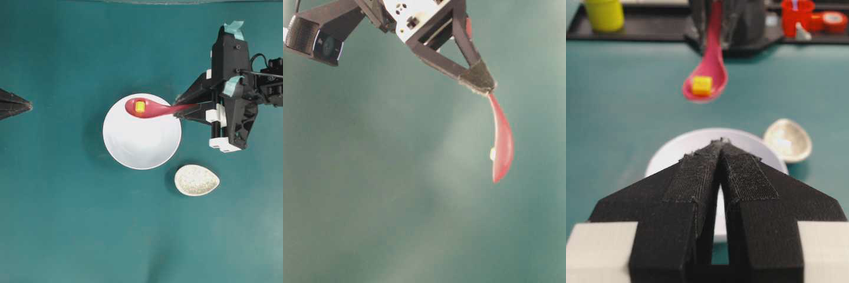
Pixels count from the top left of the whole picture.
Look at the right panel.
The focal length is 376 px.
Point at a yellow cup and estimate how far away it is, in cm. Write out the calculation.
Pixel: (604, 15)
Opposite edges: (588, 16), (624, 16)
Size in the image = 624 - 588 = 36 px
True size ≈ 7.5 cm
Distance from the camera = focal length × true size / size in the image = 376 × 7.5 / 36 = 78.3 cm
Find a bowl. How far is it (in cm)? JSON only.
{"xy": [671, 154], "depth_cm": 46.7}
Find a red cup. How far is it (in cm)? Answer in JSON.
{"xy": [796, 17], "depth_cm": 78.8}
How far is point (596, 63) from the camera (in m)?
0.705
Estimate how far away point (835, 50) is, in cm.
74.7
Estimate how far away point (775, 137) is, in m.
0.519
